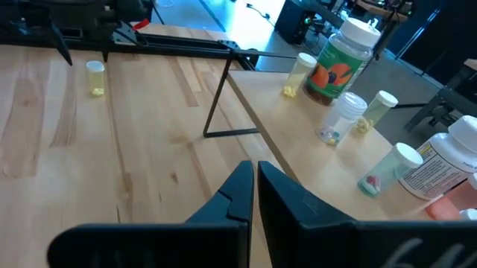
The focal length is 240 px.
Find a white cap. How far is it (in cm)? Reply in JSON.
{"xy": [356, 30], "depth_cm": 30.6}
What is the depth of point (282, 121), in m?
0.305
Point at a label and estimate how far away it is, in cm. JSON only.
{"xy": [338, 69], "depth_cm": 33.2}
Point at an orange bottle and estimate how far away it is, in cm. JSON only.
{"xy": [459, 199], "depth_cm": 24.1}
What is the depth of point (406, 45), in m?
4.272
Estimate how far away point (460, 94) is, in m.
2.292
